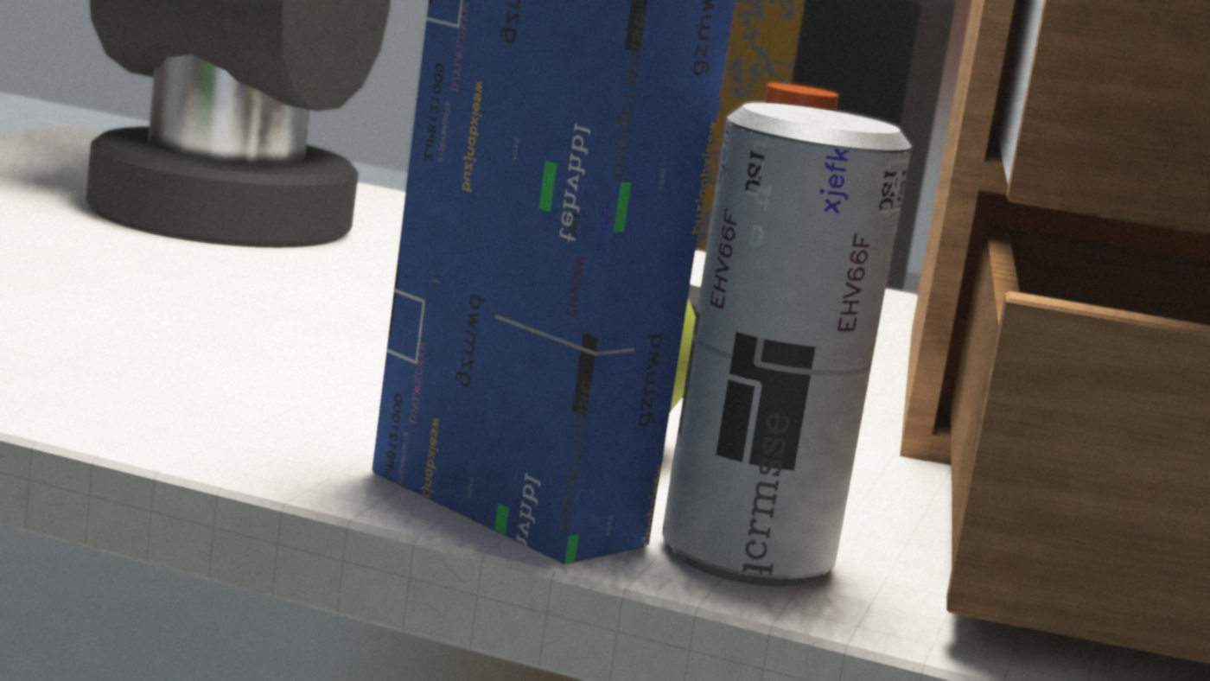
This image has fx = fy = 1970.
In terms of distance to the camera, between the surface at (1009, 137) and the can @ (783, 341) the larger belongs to the surface at (1009, 137).
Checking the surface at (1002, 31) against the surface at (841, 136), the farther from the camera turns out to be the surface at (1002, 31).
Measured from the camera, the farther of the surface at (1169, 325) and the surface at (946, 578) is the surface at (946, 578).
